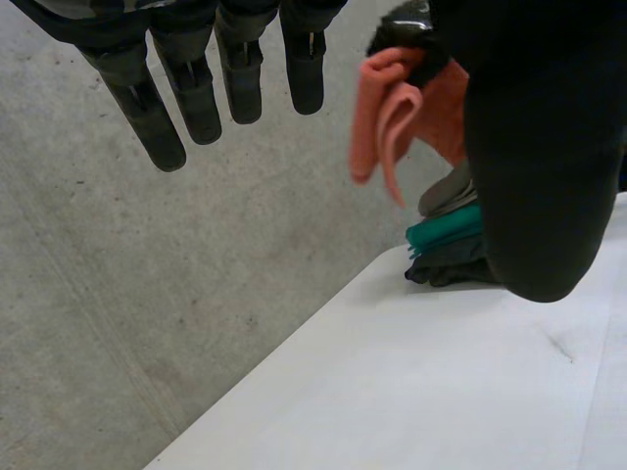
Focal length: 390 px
I'm checking: the surface at (x=11, y=197) further than 700 mm from the camera?
Answer:
no
does the surface at (x=463, y=356) sit closer to the lens than the surface at (x=338, y=294) does
Answer:
yes
Guess how far the surface at (x=128, y=330) is from the lens. A rough figure will do.
Answer:
600 mm
What's the depth to the surface at (x=553, y=339)? A rough figure will do.
Answer:
398 mm
How far is the surface at (x=358, y=443) from where the picture was taken? A rough figure will do.
Answer:
395 mm
